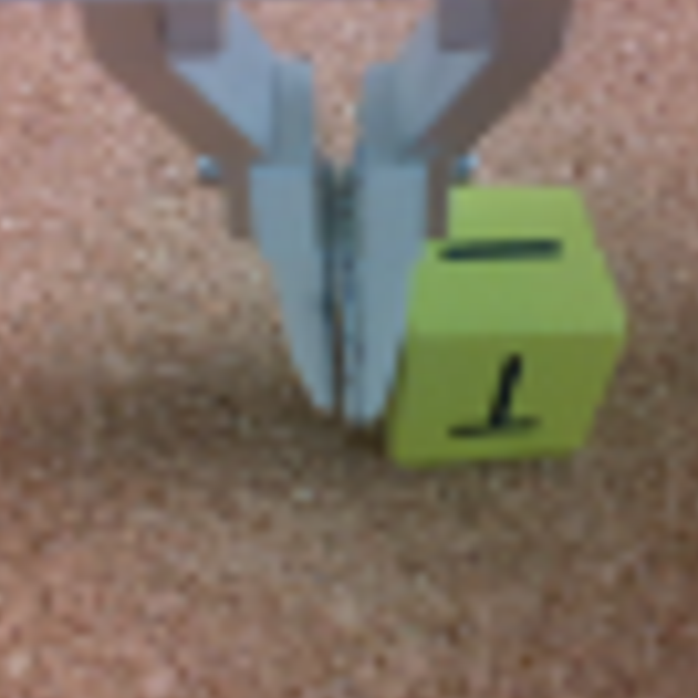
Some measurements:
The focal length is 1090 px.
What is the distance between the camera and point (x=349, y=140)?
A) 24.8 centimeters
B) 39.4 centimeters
A)
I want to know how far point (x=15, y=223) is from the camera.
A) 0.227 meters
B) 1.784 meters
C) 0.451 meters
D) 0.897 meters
A)
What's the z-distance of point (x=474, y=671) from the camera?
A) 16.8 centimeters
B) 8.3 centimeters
A)
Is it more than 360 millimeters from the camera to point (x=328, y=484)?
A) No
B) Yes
A)
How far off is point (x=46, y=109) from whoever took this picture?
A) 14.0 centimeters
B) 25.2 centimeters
B)
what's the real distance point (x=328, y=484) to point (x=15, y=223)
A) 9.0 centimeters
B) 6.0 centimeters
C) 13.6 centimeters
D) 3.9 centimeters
A)
